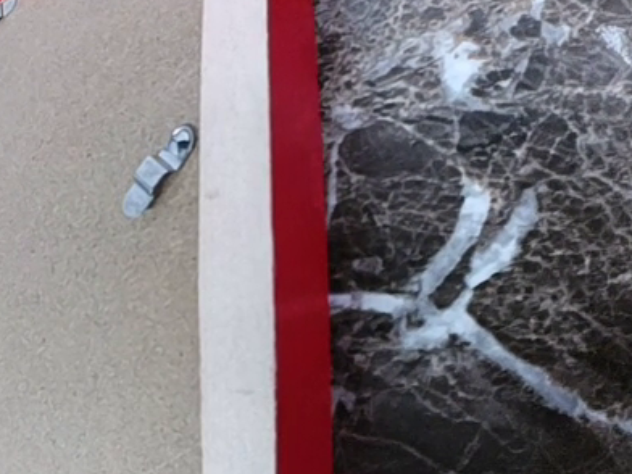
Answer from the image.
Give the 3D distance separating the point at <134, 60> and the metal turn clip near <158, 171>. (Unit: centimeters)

About 3.6 cm

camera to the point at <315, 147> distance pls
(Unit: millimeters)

About 108 mm

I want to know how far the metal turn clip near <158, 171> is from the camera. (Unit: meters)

About 0.118 m

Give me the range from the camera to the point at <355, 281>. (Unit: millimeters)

About 104 mm

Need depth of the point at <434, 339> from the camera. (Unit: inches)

About 3.7 in

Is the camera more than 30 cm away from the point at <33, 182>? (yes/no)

No

